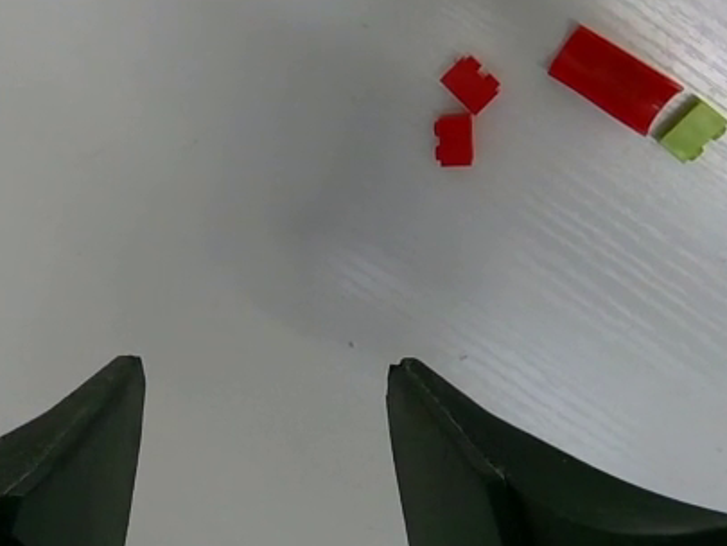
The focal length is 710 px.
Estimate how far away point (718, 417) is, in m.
0.232
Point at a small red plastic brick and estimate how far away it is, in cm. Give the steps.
Pixel: (613, 79)
Opposite edges: (564, 48), (659, 109)
Size in pixels = sqrt((659 - 564)^2 + (109 - 48)^2) = 113 px
Physical size: about 3.2 cm
Distance from the camera = focal length * physical size / size in pixels = 710 * 3.2 / 113 = 20.1 cm
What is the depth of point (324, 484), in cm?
29.5
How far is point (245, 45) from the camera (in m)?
0.240
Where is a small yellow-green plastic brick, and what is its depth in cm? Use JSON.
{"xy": [700, 126], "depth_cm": 20.0}
